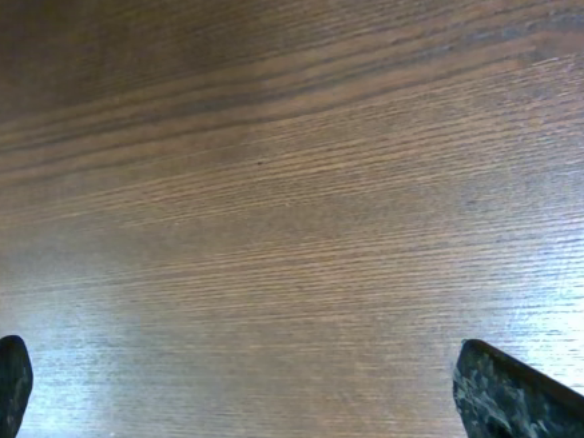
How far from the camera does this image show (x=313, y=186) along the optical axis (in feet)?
0.69

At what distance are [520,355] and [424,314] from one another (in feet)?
0.15

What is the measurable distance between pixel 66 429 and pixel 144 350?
0.10 meters

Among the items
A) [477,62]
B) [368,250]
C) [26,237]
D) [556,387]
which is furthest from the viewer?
[26,237]

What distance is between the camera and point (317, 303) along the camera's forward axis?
22.6cm

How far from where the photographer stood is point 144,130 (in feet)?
0.73

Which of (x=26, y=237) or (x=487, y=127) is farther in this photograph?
(x=26, y=237)

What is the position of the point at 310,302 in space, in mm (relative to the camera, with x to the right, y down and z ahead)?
(9, 43, 227)

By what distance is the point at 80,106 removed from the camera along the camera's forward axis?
0.740 ft

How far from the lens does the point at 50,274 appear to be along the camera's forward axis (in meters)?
0.26

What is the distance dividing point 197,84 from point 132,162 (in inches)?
2.20

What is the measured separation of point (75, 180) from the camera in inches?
9.36

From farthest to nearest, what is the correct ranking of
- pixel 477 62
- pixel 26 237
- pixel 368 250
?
pixel 26 237 → pixel 368 250 → pixel 477 62

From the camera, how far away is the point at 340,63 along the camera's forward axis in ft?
0.64

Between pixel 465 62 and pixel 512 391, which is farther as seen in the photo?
pixel 465 62

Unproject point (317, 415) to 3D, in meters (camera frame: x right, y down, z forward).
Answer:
(0.013, 0.108, 0.242)

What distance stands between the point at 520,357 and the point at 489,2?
0.16 m

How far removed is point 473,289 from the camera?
0.21 metres

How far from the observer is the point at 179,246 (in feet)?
0.77

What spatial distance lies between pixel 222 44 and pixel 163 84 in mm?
37

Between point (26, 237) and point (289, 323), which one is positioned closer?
point (289, 323)

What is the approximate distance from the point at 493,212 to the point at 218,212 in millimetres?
128

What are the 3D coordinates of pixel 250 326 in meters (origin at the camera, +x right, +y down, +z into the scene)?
(-0.023, 0.059, 0.237)
